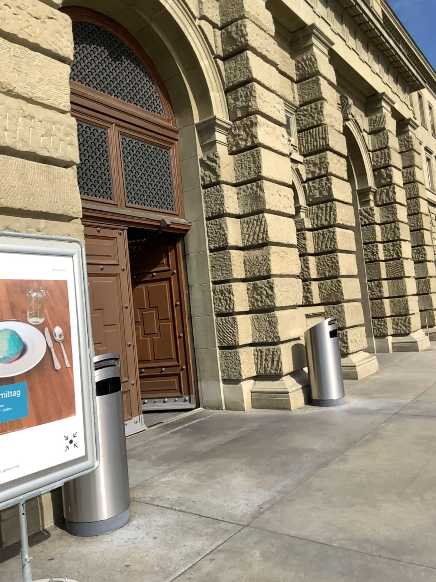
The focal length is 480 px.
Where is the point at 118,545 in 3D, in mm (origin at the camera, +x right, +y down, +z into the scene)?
(-646, 1701, 3146)

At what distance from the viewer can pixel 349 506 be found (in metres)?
3.50

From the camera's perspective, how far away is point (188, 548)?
3.07 m

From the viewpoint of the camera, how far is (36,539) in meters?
3.34

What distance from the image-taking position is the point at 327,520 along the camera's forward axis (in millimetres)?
3352

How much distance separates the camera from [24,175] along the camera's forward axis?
13.3 ft

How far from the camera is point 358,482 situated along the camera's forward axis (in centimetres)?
386

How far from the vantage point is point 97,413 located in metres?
2.96

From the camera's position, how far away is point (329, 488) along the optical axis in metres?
3.83

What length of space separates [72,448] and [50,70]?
11.1 feet

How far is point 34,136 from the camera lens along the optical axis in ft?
13.6

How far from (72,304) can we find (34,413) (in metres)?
0.65

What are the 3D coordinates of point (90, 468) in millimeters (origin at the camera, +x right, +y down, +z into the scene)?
(-766, 1114, 2926)

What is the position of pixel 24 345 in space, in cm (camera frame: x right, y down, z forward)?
(-104, 33, 260)
